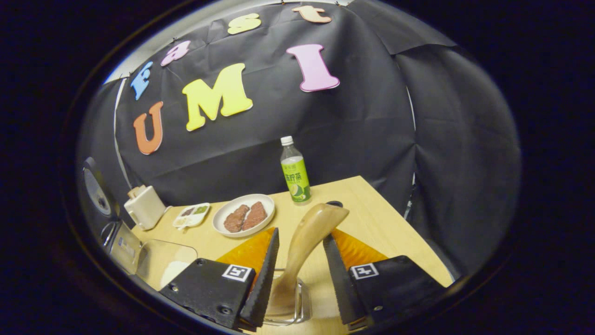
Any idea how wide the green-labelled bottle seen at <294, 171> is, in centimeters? 5.8 cm
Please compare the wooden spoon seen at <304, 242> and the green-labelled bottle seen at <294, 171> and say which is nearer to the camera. the wooden spoon
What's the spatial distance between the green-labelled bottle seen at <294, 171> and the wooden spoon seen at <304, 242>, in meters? 0.273 m
